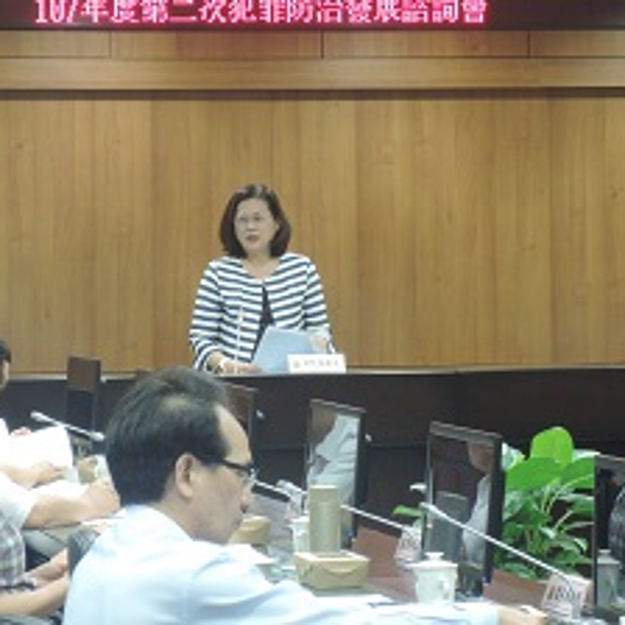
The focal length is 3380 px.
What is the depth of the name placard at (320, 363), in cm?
1160.0
